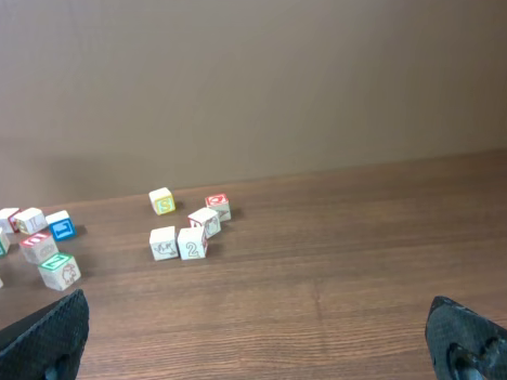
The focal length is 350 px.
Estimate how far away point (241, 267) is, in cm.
41.7
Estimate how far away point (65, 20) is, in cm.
52.0
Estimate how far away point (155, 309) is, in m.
0.370
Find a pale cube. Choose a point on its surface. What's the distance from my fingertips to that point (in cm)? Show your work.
Where the fingertips would meet: pixel (256, 313), depth ≈ 9.5 cm
Pale cube: pixel (60, 271), depth ≈ 40.7 cm
Ahead = object depth - fingertip depth = 40.7 - 9.5 = 31.2 cm
Right of the fingertips ≈ -23.0 cm
Down from the fingertips ≈ 6.6 cm
Total distance = √(ahead² + right² + down²) = √(31.2² + (-23.0)² + 6.6²) = 39.3 cm
